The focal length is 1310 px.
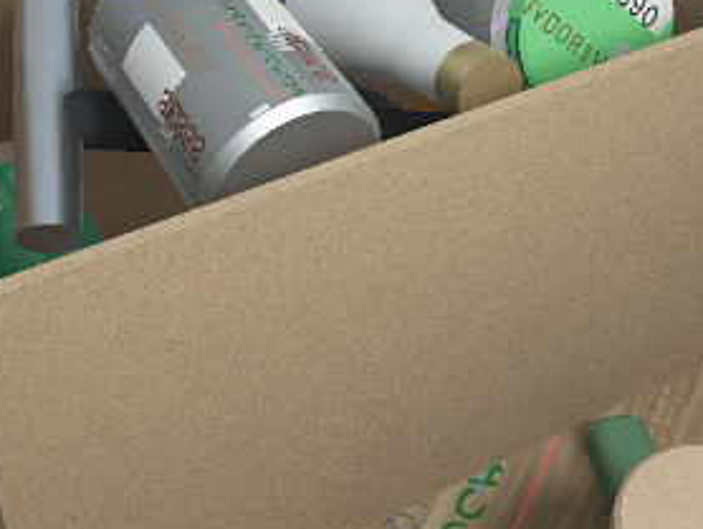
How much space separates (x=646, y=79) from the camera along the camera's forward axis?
0.468 metres

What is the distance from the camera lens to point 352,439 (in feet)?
1.729

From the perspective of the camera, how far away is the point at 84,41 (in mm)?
701

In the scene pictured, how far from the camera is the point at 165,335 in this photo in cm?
42.4

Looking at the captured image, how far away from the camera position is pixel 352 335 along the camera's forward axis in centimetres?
47.9

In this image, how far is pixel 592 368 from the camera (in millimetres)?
594

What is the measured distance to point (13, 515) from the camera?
44.6cm

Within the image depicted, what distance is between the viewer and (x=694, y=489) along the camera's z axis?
455 millimetres

